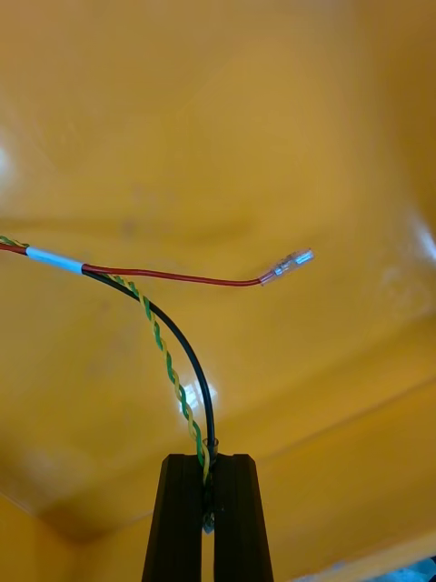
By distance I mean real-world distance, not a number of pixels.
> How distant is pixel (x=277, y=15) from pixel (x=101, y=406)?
18.8 cm
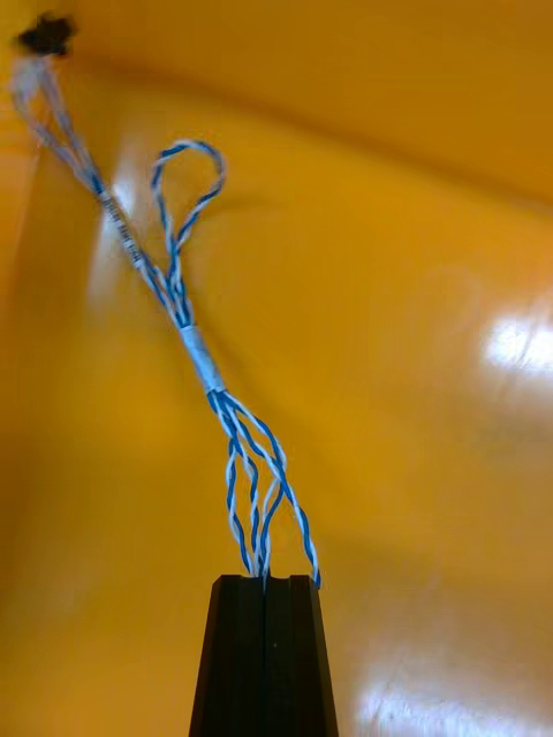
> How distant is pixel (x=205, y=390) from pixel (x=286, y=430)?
3.0 cm
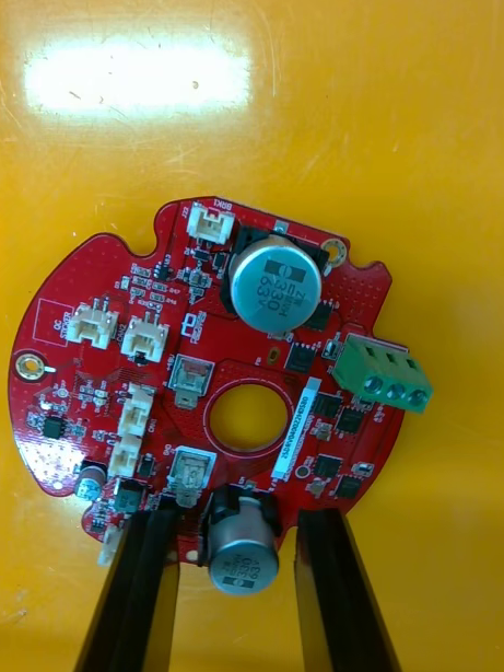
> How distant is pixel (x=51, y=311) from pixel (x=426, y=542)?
11.1 cm
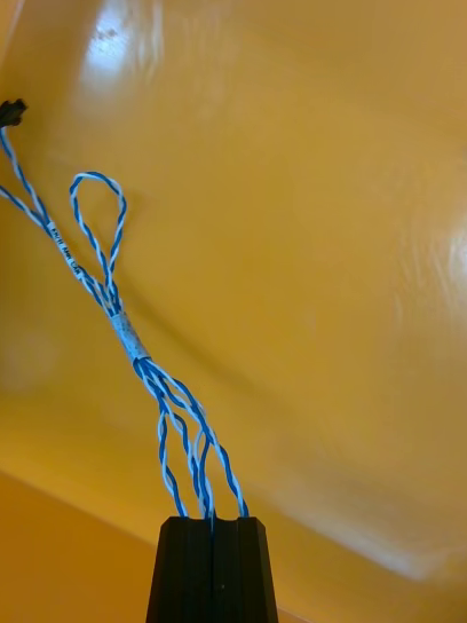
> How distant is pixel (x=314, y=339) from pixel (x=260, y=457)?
5.5 cm
